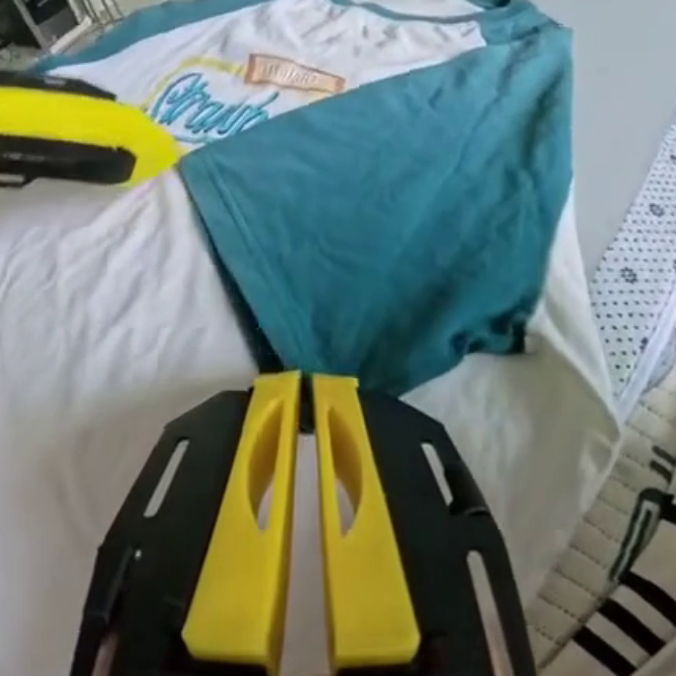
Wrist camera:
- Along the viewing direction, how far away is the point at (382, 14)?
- 340 mm
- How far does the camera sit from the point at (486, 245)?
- 222 mm
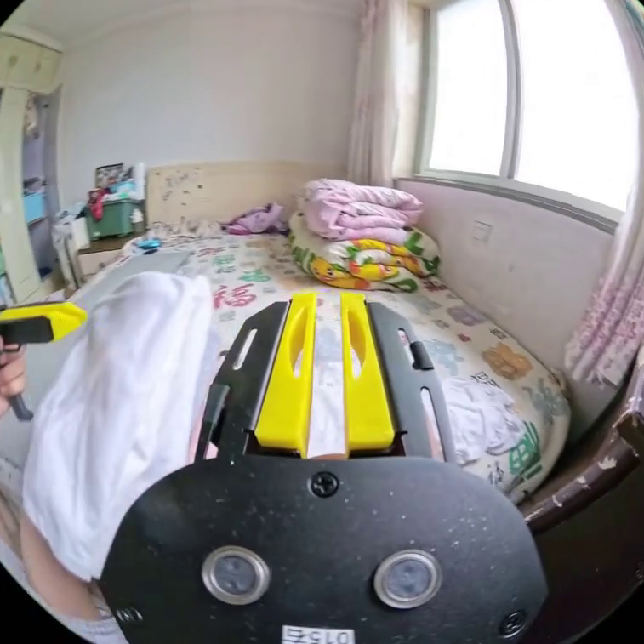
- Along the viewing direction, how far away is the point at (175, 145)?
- 1610 mm
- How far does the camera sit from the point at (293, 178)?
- 2103 mm
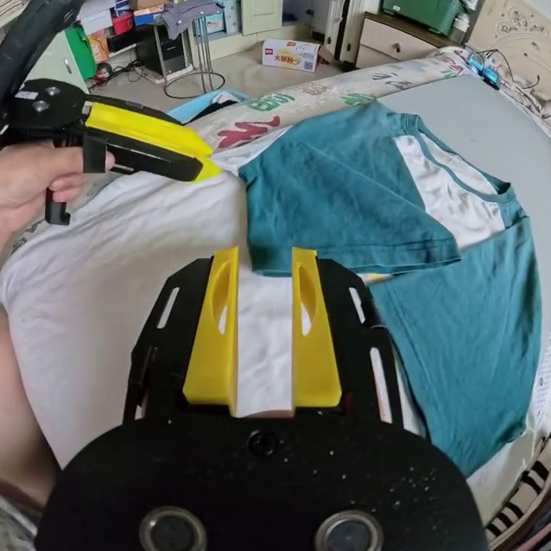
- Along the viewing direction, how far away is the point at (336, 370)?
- 67 mm
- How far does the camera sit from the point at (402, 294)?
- 209 mm
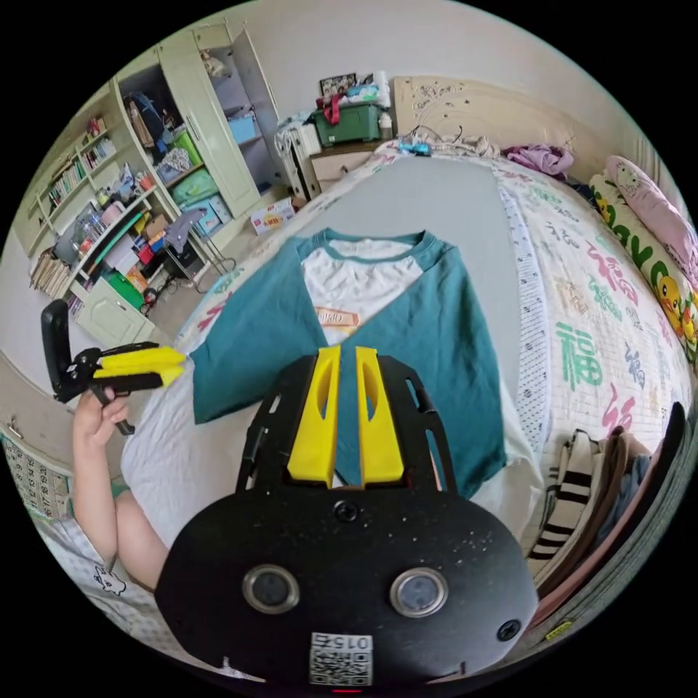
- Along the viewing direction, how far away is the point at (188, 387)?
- 264 mm
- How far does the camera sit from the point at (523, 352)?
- 200 mm
